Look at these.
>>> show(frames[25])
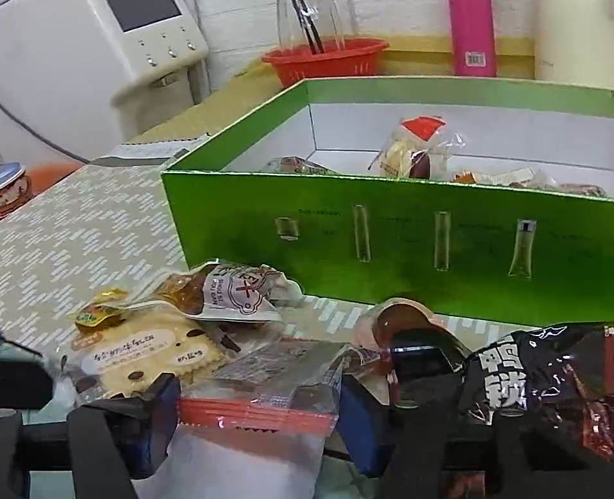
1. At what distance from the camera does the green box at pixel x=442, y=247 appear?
Roughly 8.0 inches
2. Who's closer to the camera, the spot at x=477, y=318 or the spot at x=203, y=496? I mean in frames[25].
The spot at x=203, y=496
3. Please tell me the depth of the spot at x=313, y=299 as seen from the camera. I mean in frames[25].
Roughly 9.8 inches
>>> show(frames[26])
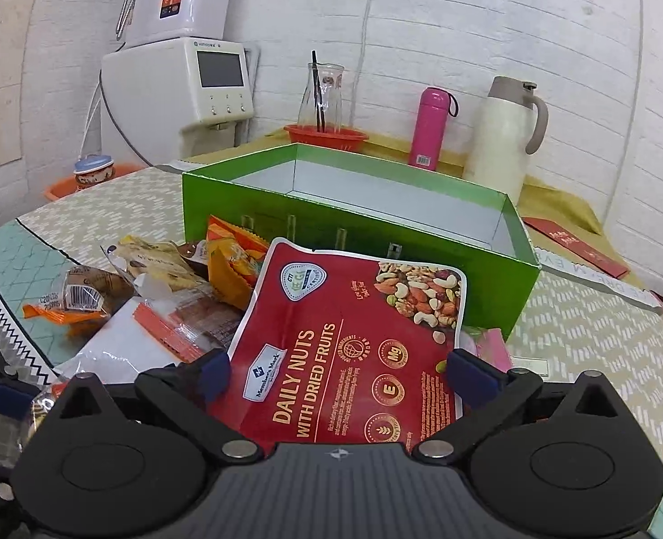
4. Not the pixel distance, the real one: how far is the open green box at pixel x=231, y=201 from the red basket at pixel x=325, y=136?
Roughly 16.7 inches
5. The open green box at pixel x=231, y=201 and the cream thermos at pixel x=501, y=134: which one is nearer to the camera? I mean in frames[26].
The open green box
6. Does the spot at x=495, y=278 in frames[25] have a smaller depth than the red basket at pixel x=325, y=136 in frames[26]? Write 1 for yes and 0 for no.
1
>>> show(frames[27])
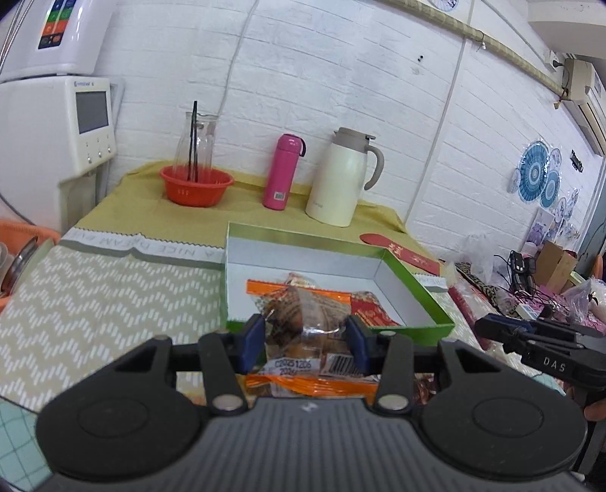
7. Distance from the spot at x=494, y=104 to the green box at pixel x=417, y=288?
Roughly 36.3 inches
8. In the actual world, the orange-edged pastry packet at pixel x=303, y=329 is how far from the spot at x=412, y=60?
Roughly 35.2 inches
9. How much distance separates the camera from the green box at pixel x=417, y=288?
Roughly 16.0 inches
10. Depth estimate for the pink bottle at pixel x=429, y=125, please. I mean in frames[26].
Roughly 24.8 inches
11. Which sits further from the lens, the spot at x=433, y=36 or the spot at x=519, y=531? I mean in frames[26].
The spot at x=433, y=36
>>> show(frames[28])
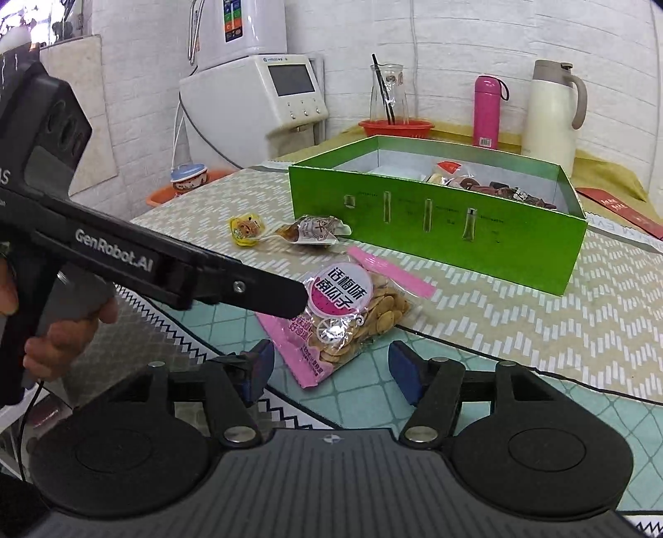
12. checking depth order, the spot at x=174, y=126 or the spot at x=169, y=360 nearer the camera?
The spot at x=169, y=360
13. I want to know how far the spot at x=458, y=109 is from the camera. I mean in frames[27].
Roughly 31.2 inches
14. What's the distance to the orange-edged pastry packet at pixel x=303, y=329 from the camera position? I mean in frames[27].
Roughly 5.3 inches
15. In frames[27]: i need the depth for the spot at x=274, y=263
Roughly 17.6 inches
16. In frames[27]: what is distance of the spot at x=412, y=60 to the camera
Roughly 27.1 inches
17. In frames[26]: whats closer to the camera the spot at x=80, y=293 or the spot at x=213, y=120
The spot at x=80, y=293
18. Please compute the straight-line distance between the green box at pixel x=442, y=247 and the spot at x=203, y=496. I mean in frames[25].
Roughly 5.5 inches
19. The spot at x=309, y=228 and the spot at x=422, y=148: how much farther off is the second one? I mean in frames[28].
Roughly 5.3 inches
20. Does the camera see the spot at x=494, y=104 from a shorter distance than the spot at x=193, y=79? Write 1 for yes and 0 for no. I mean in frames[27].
0
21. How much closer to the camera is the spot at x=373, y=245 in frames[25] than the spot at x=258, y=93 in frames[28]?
18.5 inches
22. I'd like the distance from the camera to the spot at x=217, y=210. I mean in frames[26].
Roughly 10.1 inches
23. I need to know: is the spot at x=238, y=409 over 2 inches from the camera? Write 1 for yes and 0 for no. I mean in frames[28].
1
